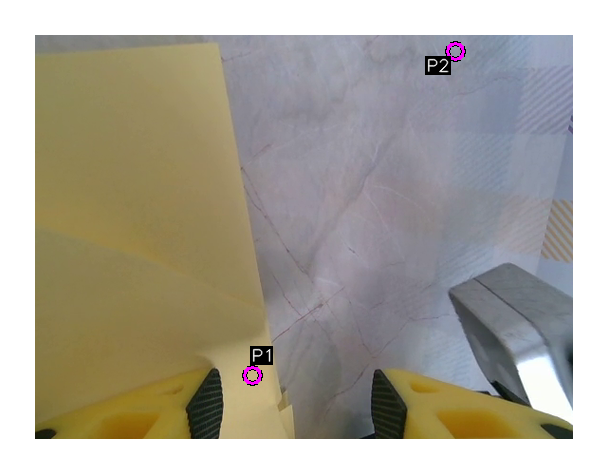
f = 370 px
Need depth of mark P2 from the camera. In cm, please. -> 16.9
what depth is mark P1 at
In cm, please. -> 10.5
